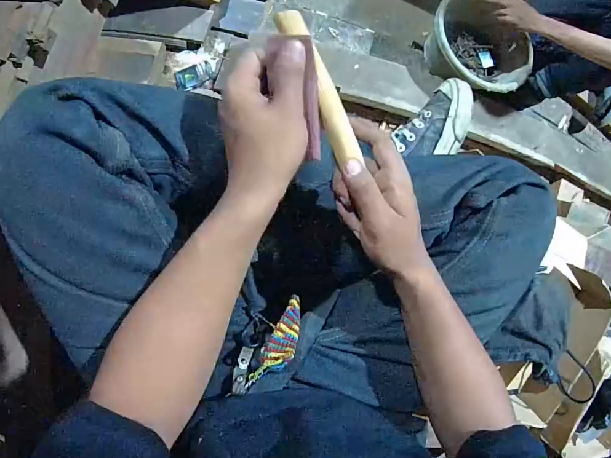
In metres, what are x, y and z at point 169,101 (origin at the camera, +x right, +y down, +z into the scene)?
(-0.124, -0.120, 0.321)

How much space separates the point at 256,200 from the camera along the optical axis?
0.27m

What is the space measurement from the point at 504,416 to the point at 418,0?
104.7cm

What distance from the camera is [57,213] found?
251 millimetres

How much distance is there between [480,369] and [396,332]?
102 mm

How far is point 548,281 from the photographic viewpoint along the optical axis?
1.622 ft

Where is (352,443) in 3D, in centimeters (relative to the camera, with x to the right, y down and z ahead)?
(4.1, 18.6, 29.1)

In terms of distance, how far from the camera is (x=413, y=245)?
0.31 meters

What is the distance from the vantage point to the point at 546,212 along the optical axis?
342 mm

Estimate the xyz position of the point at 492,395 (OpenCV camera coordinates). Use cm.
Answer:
(18.8, 16.2, 32.0)

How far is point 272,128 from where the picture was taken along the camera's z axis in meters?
0.26

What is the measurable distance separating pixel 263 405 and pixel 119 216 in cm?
21.7

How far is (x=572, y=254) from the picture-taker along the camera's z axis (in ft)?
1.93

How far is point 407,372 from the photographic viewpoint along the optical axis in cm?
38.3

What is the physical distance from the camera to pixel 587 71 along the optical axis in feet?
2.80
